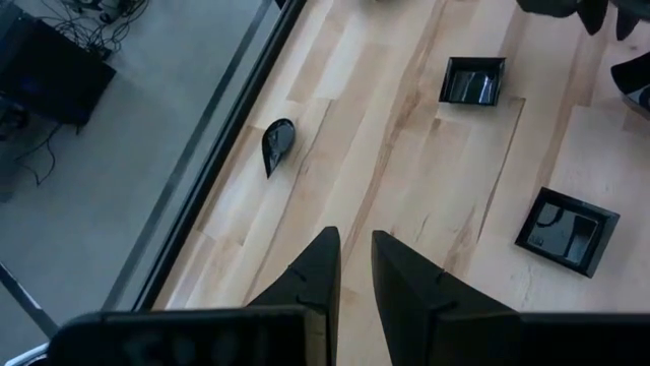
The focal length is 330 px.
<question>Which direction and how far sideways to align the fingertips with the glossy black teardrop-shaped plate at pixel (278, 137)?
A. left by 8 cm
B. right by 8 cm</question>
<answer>A. left by 8 cm</answer>
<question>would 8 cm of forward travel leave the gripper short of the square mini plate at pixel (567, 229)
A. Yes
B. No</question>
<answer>A. Yes</answer>
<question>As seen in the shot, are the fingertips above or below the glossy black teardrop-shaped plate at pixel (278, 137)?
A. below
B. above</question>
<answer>A. below</answer>
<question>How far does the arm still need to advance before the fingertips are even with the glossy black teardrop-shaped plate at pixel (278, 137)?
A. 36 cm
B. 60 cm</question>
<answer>A. 36 cm</answer>
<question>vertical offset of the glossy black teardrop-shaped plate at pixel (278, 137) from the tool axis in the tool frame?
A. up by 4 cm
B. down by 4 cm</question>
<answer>B. down by 4 cm</answer>
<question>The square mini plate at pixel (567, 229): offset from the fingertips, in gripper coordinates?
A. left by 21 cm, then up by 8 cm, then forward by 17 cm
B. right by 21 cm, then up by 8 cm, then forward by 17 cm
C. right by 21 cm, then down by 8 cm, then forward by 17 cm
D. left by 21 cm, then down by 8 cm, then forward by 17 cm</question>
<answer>C. right by 21 cm, then down by 8 cm, then forward by 17 cm</answer>
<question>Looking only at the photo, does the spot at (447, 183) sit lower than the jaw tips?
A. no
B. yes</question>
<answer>A. no</answer>
